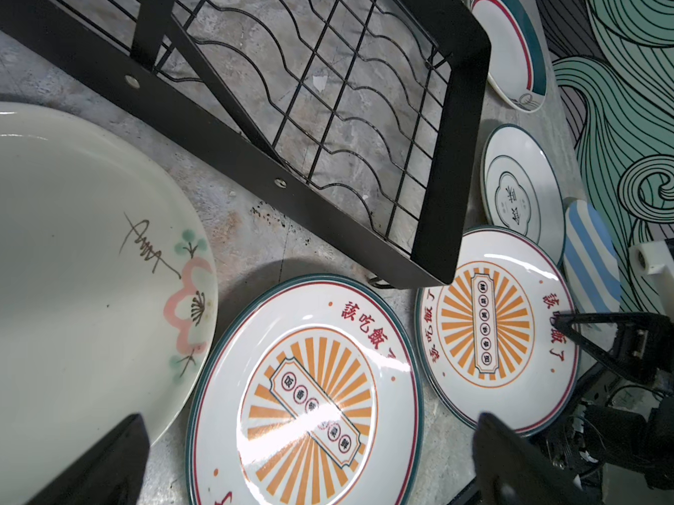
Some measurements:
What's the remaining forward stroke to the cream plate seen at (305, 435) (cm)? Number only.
10.4

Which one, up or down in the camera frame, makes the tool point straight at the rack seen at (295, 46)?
up

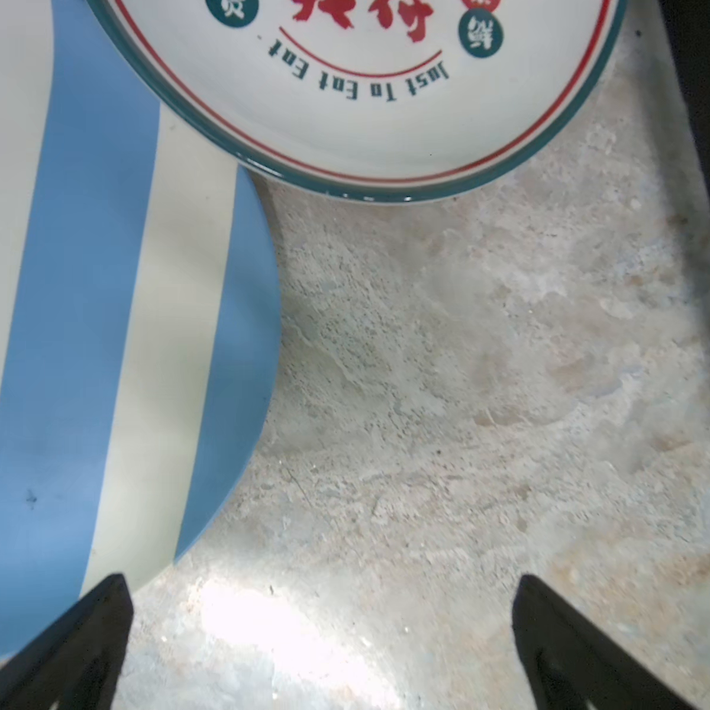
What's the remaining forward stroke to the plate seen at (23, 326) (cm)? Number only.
6.3

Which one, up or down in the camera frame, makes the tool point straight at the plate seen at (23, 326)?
up

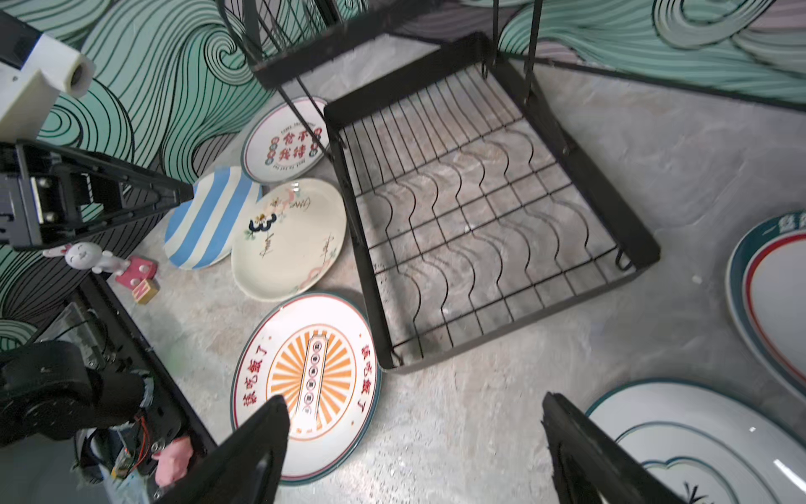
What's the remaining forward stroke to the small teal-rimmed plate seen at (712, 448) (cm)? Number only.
8.2

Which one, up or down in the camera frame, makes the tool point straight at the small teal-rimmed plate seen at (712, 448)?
down

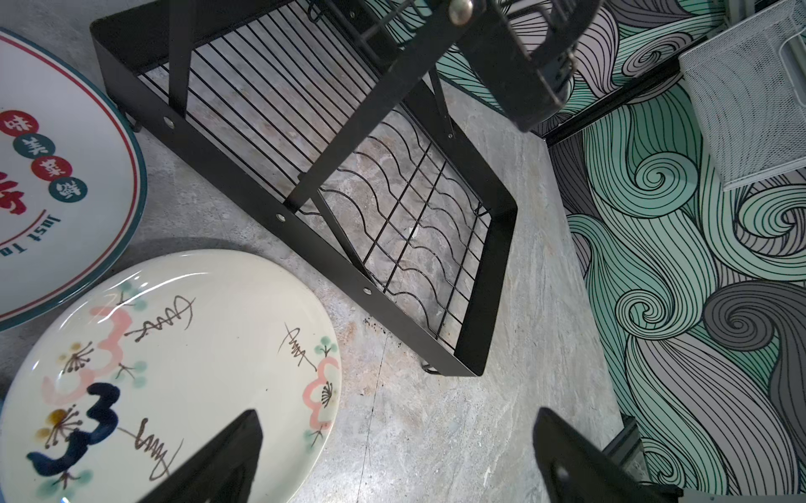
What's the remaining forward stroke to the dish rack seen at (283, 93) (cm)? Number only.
30.5

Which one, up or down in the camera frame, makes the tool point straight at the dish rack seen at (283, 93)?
up

